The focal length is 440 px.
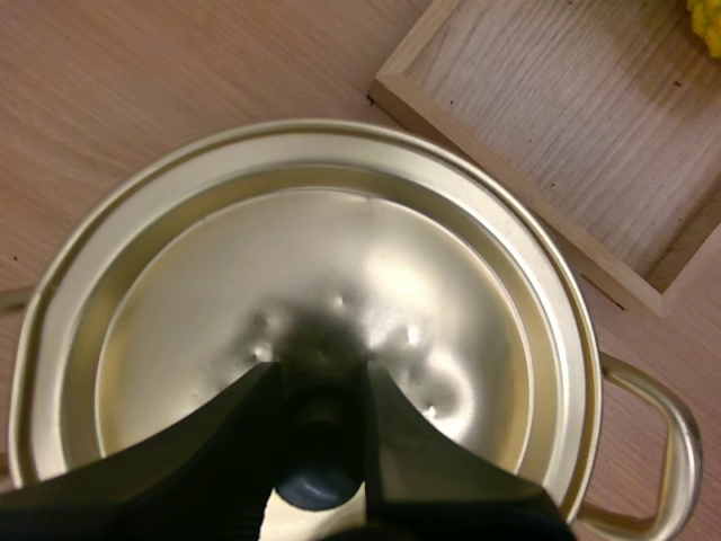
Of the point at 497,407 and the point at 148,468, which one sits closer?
the point at 148,468

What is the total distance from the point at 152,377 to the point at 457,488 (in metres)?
0.098

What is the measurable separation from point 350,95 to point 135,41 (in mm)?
92

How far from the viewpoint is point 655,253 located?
0.666 feet

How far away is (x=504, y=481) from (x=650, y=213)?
18.8 cm

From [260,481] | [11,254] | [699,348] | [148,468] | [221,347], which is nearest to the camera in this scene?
[148,468]

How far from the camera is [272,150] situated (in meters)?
0.115

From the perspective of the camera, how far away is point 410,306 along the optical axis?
0.413 feet

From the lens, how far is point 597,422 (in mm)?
134

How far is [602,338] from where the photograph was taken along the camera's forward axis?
0.705ft

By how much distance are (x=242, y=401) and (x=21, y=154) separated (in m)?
0.164

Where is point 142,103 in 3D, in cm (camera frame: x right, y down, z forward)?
(-9.6, -7.0, 18.4)

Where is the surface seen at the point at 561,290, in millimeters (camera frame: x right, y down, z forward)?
(55, 6, 123)

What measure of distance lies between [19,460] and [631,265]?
23.9 centimetres

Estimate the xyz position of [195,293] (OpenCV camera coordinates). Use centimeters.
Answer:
(-4.8, 0.7, 12.2)

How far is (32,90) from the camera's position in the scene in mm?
179

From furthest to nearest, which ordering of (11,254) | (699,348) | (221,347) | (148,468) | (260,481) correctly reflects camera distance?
1. (699,348)
2. (11,254)
3. (221,347)
4. (260,481)
5. (148,468)

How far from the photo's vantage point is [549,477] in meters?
0.137

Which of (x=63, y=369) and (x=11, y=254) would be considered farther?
(x=11, y=254)

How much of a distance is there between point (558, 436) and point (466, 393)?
0.035 metres

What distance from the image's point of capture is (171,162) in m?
0.112

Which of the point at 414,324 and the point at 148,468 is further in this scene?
the point at 414,324

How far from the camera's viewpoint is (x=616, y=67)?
0.192 m
